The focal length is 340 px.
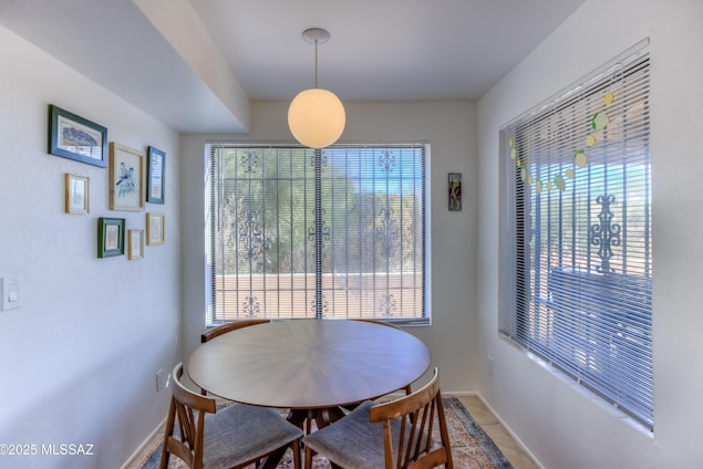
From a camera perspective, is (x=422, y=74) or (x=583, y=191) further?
(x=422, y=74)

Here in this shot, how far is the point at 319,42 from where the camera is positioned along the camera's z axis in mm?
1874

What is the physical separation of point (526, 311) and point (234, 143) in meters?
2.47

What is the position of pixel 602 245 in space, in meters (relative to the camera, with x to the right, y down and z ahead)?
(1.13, 0.05, 1.54)

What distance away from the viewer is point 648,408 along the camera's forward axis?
52.0 inches

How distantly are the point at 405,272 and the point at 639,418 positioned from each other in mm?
1699

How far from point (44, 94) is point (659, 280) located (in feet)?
8.28

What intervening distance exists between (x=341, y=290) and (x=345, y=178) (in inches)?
36.2

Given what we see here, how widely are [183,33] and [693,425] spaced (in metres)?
2.41

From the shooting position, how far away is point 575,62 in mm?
1666

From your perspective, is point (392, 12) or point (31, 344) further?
point (392, 12)

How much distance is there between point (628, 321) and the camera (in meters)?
1.40

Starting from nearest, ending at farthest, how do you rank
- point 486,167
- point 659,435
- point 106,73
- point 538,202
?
point 659,435 → point 106,73 → point 538,202 → point 486,167

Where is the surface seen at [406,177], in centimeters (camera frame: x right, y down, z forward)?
(46, -47, 283)

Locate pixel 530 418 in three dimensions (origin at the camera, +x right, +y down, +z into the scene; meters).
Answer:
(1.06, 1.09, 2.03)

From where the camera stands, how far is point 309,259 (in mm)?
2812

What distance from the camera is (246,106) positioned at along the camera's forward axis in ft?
8.56

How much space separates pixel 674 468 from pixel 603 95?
57.4 inches

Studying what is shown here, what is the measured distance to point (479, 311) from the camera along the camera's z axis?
2.77 metres

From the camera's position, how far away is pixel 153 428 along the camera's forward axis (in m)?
2.29

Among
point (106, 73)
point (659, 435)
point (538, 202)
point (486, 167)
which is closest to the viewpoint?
point (659, 435)

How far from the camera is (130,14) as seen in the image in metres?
1.19
